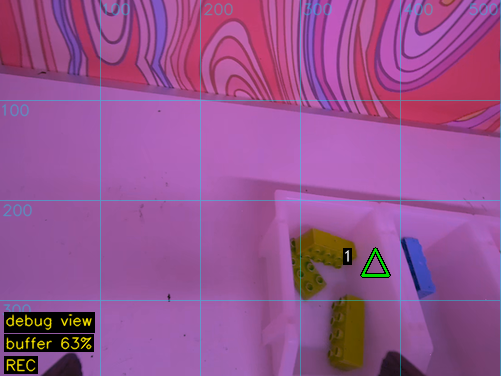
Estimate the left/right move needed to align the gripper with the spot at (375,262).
Measured sideways from the fingers, the position of the spot at (375,262) is 16 centimeters right.

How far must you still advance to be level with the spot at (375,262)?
The approach depth from the fingertips to the spot at (375,262) is about 20 centimeters.

